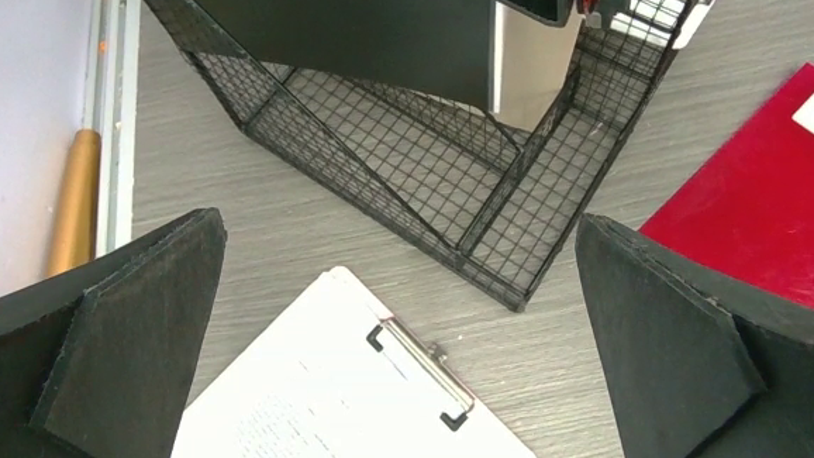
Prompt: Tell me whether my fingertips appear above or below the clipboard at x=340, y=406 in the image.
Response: above

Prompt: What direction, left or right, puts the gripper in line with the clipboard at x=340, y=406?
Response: left

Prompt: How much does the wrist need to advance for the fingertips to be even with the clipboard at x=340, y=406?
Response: 6.3 cm

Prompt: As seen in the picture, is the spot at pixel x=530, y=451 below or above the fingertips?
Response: below

